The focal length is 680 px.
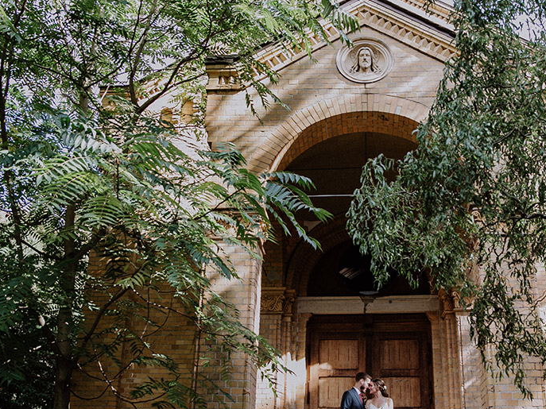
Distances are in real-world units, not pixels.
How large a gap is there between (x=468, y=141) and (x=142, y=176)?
292 cm

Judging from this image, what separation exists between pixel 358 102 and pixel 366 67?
2.14 feet

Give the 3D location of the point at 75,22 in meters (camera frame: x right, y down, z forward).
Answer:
(-2.36, -2.18, 8.47)

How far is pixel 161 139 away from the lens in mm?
6716

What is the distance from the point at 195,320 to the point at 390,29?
222 inches

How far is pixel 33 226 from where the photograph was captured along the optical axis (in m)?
7.81

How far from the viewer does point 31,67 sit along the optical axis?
7.80 metres

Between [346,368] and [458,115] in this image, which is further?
[346,368]

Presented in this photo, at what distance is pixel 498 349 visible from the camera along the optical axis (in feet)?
22.1

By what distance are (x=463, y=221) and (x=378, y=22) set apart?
17.0 ft

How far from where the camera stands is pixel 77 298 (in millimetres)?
7514

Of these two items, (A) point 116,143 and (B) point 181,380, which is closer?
(A) point 116,143

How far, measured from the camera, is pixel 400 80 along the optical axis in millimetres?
10470

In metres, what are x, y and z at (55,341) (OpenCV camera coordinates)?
(-2.40, 1.52, 7.72)

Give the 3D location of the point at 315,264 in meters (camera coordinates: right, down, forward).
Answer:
(0.88, 1.24, 13.75)

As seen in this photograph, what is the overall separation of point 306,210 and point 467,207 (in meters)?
6.91

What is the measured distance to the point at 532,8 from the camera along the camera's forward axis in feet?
21.4

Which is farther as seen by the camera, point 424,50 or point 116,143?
point 424,50

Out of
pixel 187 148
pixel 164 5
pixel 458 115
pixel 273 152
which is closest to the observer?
pixel 458 115

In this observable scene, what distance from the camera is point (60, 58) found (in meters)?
8.11

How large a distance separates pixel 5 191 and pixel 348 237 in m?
7.45

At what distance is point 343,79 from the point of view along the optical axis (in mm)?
10568

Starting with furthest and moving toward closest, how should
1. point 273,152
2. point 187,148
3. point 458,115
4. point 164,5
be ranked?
point 187,148 → point 273,152 → point 164,5 → point 458,115
